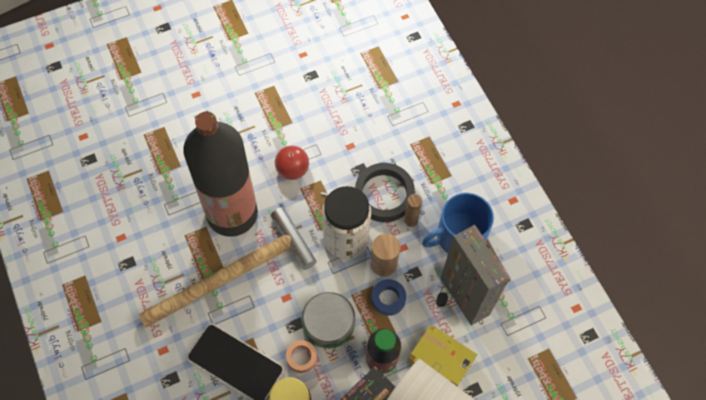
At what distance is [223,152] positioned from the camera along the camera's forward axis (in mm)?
1203

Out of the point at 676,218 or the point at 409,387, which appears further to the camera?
the point at 676,218

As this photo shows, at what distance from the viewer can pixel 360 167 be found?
1488 mm

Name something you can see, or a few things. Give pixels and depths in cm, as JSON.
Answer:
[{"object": "jar", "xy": [346, 222], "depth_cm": 129.8}]

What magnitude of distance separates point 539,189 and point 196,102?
628mm

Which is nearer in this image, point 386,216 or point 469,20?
point 386,216

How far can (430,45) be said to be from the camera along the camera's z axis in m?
1.596

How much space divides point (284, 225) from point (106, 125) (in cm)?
38.2

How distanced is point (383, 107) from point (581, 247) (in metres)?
1.090

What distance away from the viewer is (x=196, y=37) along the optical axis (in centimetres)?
159.6

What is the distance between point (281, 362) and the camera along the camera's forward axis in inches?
52.86

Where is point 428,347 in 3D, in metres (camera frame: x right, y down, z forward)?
(0.117, 0.229, 1.325)

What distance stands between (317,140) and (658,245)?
131.4 cm

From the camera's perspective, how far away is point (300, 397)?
3.999ft

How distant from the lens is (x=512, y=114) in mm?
2583

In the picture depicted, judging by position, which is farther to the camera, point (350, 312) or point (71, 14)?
point (71, 14)

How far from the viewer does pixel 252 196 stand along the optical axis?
1.369 meters

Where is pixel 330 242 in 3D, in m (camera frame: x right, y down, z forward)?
(-0.037, 0.069, 1.375)
